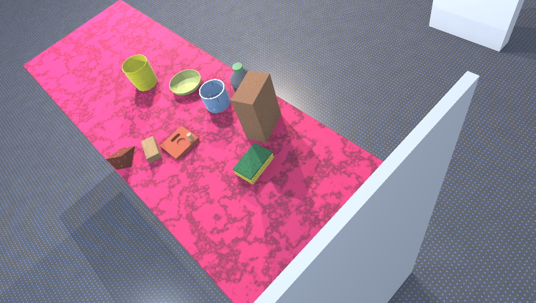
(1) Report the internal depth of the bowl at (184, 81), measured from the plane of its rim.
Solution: Roughly 0.022 metres
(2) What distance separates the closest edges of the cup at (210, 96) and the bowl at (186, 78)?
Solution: Roughly 0.055 metres
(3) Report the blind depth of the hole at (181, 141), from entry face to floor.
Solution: Roughly 0.003 metres
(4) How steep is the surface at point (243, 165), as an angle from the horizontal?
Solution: Roughly 0°
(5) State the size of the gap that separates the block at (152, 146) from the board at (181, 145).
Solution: Roughly 0.006 metres
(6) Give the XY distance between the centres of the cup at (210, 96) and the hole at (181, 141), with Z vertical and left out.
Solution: Roughly 0.179 metres
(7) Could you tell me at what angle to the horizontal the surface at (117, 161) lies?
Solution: Roughly 90°
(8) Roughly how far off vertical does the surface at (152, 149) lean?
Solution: Roughly 90°
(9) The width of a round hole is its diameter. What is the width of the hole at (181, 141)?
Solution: Roughly 0.028 metres
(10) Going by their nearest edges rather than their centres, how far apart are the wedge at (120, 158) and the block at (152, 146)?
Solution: Roughly 0.033 metres
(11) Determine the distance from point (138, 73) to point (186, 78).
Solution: Roughly 0.159 metres
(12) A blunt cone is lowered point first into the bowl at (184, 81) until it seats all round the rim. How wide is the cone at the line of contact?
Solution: Roughly 0.108 metres
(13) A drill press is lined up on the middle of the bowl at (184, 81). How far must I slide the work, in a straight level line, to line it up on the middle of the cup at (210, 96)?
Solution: Roughly 0.152 metres
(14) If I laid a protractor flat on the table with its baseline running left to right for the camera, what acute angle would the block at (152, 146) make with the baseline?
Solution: Roughly 65°
